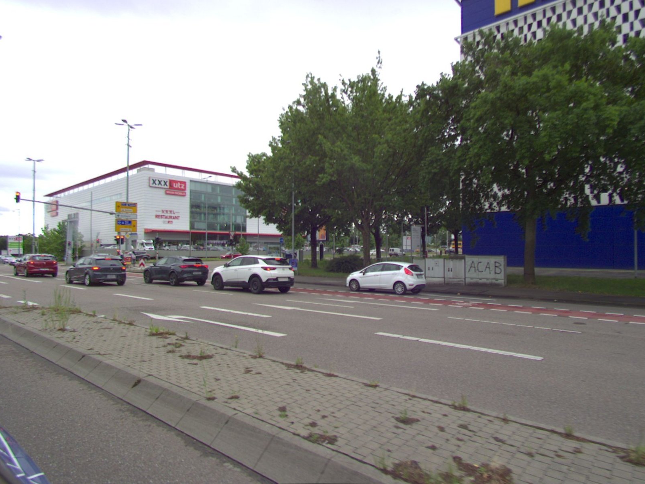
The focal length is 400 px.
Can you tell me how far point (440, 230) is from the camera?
64771 millimetres

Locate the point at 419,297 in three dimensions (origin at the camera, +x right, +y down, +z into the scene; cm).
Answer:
(412, 229, 1704)

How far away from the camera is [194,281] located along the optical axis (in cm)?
2049

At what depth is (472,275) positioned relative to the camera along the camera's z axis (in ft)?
71.6

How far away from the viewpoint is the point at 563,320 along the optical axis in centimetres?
1016

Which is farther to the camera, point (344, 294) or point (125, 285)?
point (125, 285)

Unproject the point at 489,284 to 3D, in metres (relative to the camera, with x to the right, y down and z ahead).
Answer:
(8.79, 2.16, 21.19)

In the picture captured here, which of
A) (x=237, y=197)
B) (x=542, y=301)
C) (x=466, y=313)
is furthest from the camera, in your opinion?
(x=237, y=197)

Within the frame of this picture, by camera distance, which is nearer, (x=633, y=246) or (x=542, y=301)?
(x=542, y=301)

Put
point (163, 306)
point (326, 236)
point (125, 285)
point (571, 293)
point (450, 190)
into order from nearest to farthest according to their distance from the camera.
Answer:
point (163, 306) → point (571, 293) → point (125, 285) → point (450, 190) → point (326, 236)

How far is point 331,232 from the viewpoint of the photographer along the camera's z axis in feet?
144

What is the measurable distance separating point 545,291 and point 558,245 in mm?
15724

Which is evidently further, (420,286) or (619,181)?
(619,181)

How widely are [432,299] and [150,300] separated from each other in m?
10.3

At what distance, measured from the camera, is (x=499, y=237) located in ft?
115

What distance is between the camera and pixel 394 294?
1846cm

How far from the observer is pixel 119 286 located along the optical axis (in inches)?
799

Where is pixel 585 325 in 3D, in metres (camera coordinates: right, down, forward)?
(6.22, 1.92, 9.53)

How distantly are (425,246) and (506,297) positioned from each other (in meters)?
29.9

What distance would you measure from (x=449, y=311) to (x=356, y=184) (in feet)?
58.5

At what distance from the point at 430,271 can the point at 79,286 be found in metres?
17.1

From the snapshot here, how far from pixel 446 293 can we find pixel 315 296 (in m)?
6.94

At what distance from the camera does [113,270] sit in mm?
19536
